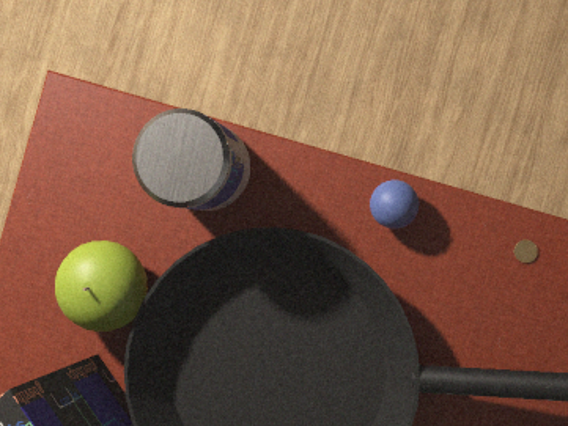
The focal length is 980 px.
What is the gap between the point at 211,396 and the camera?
82.5 cm

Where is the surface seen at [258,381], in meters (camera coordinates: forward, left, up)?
(0.821, 0.021, -0.142)

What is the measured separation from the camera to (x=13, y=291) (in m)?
0.852

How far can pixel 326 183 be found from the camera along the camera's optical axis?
821 millimetres

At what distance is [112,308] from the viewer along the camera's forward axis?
0.776 metres

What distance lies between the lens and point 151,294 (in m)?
0.792

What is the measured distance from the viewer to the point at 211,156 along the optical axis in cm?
72.1

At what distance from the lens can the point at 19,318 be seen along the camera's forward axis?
85.1 cm

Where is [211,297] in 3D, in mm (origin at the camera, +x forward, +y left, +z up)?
(827, 62, -72)

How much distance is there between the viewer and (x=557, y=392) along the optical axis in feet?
2.404

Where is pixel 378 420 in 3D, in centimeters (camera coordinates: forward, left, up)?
(80.3, -7.8, -17.2)

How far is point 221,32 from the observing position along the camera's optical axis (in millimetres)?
1468
